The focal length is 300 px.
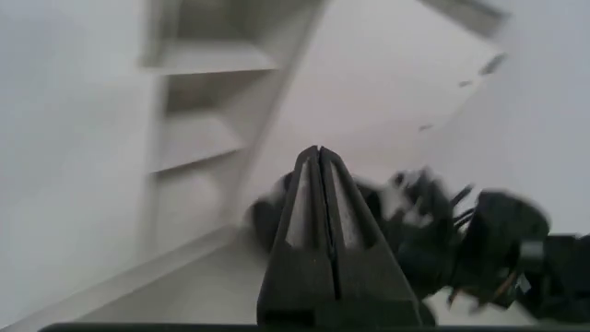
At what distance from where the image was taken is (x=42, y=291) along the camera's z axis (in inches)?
9.72

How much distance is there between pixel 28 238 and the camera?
226 millimetres

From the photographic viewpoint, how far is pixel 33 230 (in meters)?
0.23

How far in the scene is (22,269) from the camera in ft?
0.73
